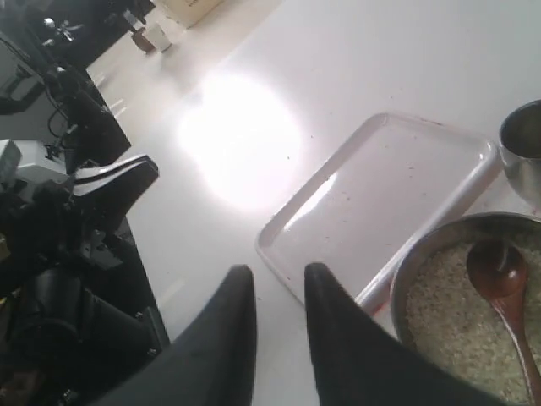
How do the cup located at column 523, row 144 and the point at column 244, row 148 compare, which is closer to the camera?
cup located at column 523, row 144
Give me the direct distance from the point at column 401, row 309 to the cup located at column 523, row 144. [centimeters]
17.7
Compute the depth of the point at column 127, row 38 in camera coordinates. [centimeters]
196.4
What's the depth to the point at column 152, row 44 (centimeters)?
147.7
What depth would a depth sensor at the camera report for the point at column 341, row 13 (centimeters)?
92.3
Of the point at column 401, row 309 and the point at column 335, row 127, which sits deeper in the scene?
point at column 335, row 127
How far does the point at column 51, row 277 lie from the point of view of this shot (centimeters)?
43.9
